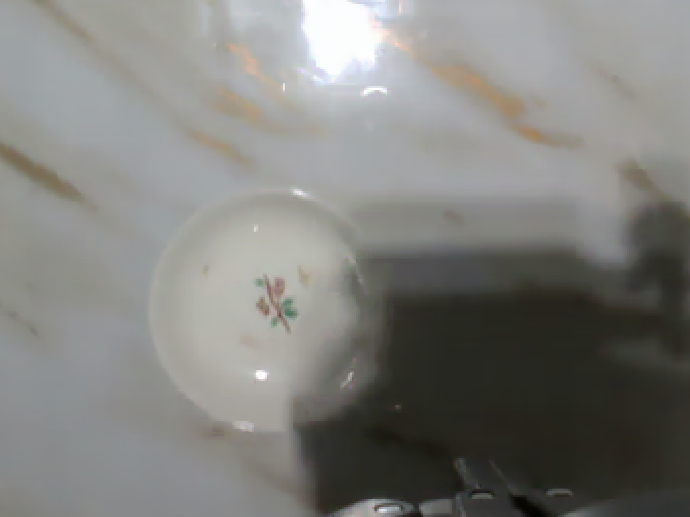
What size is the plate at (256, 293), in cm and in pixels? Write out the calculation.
Actual span ≈ 10.2 cm
Edge pixels: (258, 193), (258, 429)
Apparent span = 429 − 193 = 236 px
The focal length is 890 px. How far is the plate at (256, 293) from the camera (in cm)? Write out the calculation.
Distance = focal length × actual span / apparent span = 890 × 10.2 / 236 = 38.5 cm
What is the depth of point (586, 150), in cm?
37.7
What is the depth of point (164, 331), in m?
0.39
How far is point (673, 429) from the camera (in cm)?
39.4
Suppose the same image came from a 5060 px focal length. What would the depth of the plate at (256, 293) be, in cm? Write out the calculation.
Distance = focal length × actual span / apparent span = 5060 × 10.2 / 236 = 218.7 cm
